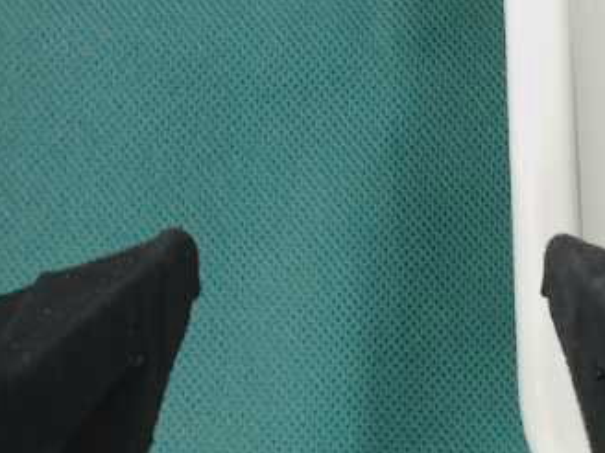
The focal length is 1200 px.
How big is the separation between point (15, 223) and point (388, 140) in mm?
69

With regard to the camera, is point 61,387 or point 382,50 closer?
point 61,387

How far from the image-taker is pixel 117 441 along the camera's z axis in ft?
0.425

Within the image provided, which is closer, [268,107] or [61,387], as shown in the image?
[61,387]

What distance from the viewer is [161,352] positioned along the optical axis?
0.141 meters

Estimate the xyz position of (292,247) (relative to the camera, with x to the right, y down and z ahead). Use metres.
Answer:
(-0.002, 0.004, 0.221)

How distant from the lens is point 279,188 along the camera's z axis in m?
0.223

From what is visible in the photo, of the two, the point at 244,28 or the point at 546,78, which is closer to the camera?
the point at 546,78

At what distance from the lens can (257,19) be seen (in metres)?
0.228

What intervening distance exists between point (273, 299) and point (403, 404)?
0.030 m

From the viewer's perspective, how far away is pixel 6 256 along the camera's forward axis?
0.220 metres

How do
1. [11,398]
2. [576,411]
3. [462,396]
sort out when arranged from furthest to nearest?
[462,396], [576,411], [11,398]

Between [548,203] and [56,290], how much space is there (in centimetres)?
8.4

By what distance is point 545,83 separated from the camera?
0.595ft

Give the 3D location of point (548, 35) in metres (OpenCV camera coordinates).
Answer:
(0.038, -0.029, 0.182)

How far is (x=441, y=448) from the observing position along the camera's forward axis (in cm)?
21.6

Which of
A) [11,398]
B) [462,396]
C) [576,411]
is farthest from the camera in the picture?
[462,396]

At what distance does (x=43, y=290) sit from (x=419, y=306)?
4.23 inches

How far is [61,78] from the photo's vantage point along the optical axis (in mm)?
225

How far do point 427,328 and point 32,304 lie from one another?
0.112 metres

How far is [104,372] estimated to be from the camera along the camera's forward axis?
0.119 m

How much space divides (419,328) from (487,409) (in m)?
0.019

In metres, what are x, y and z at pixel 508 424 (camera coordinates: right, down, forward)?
(0.037, 0.036, 0.216)
